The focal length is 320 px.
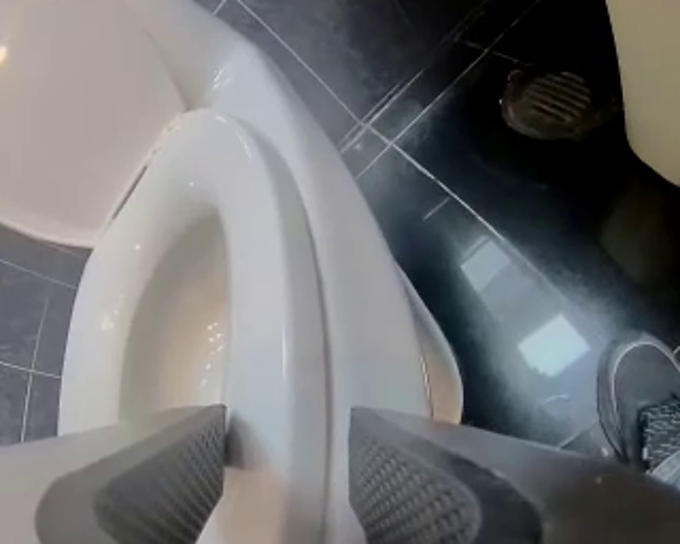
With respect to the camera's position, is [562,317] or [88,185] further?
[562,317]

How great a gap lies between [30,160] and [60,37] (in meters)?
0.162

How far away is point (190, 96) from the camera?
30.2 cm

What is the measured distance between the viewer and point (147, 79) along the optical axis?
271 mm

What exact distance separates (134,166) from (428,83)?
63.3 cm

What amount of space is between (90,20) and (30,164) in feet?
0.659

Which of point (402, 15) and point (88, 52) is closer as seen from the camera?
point (88, 52)

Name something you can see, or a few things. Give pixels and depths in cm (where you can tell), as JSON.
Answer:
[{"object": "lid", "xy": [22, 98], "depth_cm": 23.3}, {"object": "seat", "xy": [253, 266]}]

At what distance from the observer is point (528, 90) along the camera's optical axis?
50.7 centimetres

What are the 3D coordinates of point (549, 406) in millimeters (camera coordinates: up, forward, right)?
(-173, 371, 270)

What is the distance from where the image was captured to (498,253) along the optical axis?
47.1 cm

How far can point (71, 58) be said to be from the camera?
9.06 inches

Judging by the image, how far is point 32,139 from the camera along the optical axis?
0.265 metres

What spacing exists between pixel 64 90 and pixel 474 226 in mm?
601

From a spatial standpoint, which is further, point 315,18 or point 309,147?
point 315,18

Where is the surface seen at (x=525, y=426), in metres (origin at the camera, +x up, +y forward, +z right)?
(-0.200, 0.380, 0.245)

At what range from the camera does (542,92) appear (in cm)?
48.8

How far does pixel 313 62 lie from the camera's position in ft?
1.881
